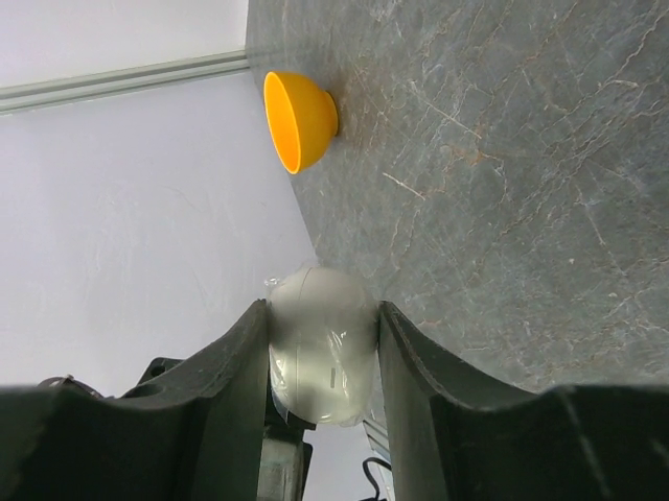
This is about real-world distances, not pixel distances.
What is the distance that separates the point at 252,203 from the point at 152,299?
0.250m

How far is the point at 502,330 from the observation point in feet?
0.976

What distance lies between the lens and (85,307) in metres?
0.681

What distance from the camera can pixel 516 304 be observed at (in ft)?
0.900

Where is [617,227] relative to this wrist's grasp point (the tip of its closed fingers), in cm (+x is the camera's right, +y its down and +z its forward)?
(13.7, -3.2, 4.3)

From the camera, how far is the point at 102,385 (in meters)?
0.670

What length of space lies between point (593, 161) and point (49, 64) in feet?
2.594

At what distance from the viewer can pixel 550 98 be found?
0.204m

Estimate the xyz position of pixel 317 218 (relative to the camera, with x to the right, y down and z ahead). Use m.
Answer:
(-0.024, -0.052, 0.646)

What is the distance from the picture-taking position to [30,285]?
665mm

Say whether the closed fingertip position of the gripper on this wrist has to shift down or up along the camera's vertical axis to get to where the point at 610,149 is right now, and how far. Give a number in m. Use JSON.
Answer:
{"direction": "up", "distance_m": 0.067}

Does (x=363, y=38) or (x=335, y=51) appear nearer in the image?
(x=363, y=38)

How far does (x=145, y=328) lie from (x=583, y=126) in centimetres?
70.1

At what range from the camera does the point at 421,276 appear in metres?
0.386

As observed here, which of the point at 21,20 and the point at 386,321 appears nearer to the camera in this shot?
the point at 386,321

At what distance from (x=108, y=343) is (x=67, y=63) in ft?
1.547

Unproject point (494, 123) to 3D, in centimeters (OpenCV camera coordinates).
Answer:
(9.7, -7.6, 24.3)

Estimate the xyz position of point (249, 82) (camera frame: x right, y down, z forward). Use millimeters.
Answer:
(-167, -339, 818)

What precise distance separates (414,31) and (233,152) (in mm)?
563

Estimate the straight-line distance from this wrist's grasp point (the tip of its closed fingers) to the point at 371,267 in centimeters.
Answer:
35.0

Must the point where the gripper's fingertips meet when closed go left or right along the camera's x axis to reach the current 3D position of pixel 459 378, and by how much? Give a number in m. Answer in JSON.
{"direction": "right", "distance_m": 0.026}

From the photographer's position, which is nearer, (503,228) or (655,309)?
(655,309)

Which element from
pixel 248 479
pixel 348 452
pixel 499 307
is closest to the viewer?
pixel 248 479

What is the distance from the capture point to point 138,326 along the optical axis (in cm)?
69.9

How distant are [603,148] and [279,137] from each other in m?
0.382

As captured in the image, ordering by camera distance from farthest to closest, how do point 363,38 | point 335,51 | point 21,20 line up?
point 21,20, point 335,51, point 363,38

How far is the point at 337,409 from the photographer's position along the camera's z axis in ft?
0.492
